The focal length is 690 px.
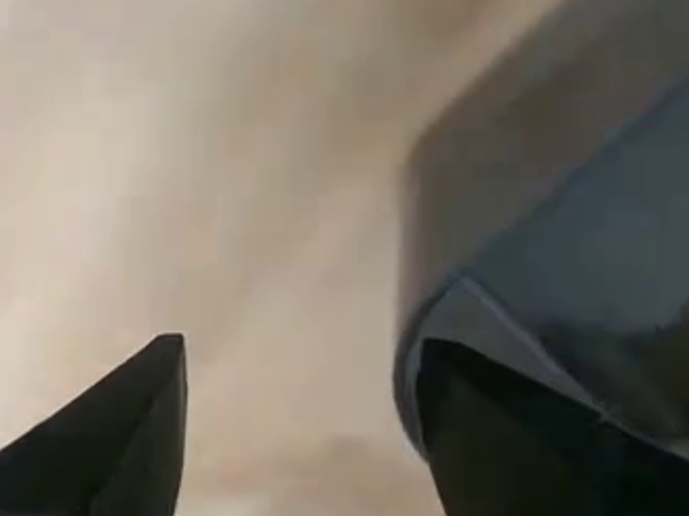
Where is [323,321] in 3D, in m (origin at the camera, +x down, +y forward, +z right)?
(0.017, 0.191, -0.006)

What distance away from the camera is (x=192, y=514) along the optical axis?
218 millimetres

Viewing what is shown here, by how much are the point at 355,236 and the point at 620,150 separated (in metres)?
0.07

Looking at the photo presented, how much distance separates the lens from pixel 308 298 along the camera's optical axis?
18.8cm

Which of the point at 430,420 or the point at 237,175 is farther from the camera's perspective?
the point at 237,175

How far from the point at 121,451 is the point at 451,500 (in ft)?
0.16

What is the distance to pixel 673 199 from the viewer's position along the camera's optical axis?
17.9cm

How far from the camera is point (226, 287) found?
0.607 ft

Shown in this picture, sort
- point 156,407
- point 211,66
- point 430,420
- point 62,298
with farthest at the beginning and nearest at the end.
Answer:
point 62,298 → point 211,66 → point 430,420 → point 156,407

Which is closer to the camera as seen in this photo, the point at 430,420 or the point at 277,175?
the point at 430,420

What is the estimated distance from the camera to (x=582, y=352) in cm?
19.7

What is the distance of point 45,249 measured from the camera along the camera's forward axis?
17.7 centimetres

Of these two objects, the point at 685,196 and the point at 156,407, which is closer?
the point at 156,407

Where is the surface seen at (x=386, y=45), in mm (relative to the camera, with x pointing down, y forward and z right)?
(-50, 162, 9)

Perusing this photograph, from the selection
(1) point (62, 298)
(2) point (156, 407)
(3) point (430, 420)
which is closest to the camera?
(2) point (156, 407)

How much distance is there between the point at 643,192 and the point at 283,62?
94 millimetres

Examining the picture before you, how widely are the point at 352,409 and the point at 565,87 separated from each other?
0.342 ft

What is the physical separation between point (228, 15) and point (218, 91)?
1.8 cm

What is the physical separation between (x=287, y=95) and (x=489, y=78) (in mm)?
48

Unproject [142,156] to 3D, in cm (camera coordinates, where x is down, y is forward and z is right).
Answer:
(-2.6, 16.9, -5.2)

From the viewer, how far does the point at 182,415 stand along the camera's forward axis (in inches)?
3.71

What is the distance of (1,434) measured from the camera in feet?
0.66

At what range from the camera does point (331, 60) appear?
0.532 feet
